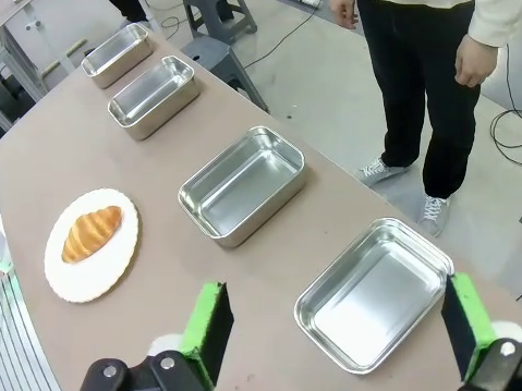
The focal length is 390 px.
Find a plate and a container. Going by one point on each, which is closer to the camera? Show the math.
Plate: at (82, 281), depth: about 57.6 cm
Container: at (246, 183), depth: about 63.6 cm
Compare the depths: 57.6 < 63.6
Closer to the camera: plate
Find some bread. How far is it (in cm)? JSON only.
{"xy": [94, 229], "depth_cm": 59.7}
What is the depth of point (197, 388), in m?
0.083
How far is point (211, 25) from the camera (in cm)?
216.0
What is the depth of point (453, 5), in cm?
73.2
